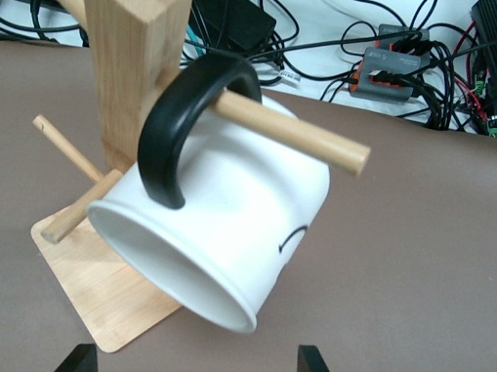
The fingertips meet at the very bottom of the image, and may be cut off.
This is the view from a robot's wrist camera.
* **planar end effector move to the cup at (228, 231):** 0.5 inches right and 2.4 inches up
